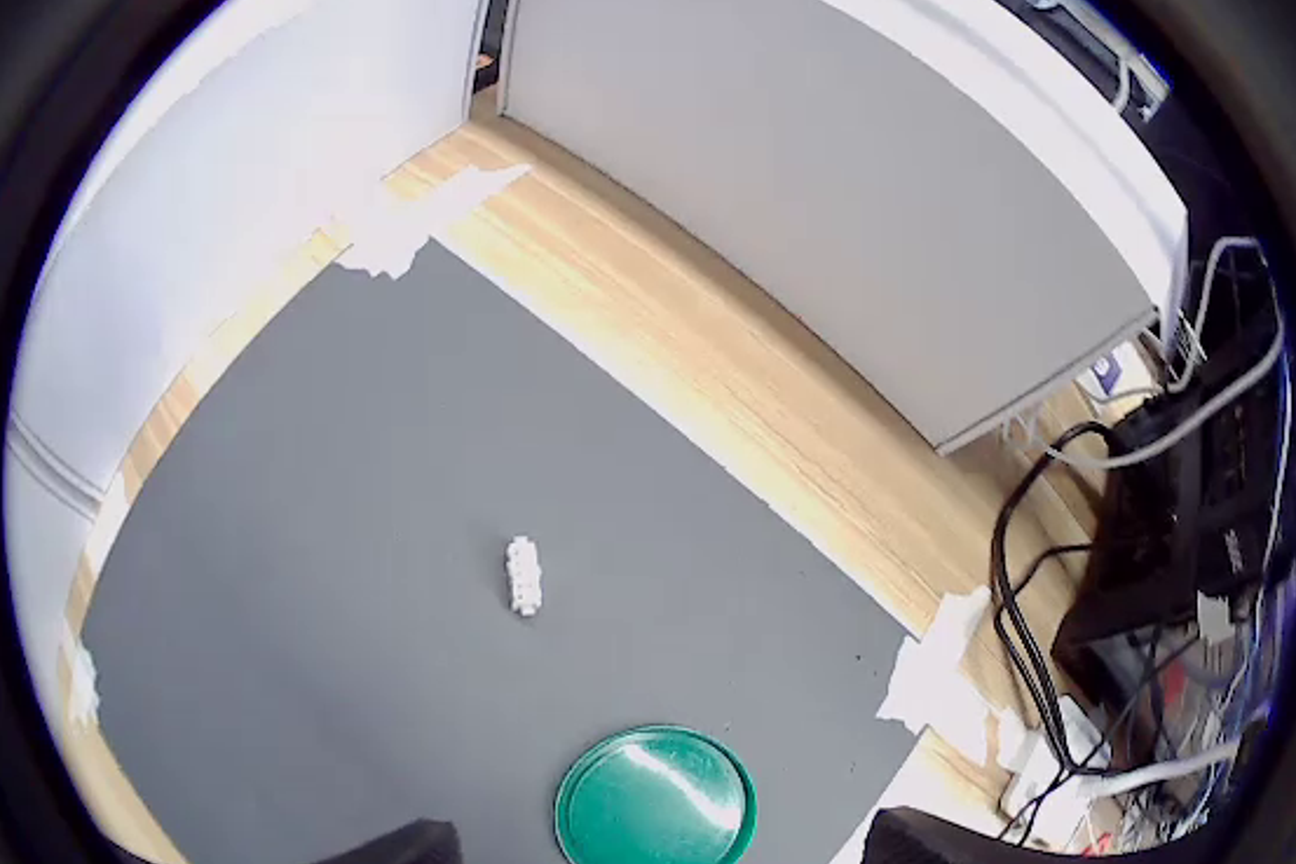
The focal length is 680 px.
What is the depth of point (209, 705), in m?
0.213
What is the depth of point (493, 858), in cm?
22.9
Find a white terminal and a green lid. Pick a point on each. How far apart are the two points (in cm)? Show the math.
White terminal: pixel (526, 577), depth: about 25.7 cm
Green lid: pixel (655, 811), depth: about 24.8 cm
Gap across the image: about 11.3 cm
Depth gap = 25.7 - 24.8 = 0.9 cm
Straight-line distance = sqrt(gap across the image^2 + depth gap^2) = sqrt(11.3^2 + 0.9^2) = 11.3 cm
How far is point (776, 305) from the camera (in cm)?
34.1
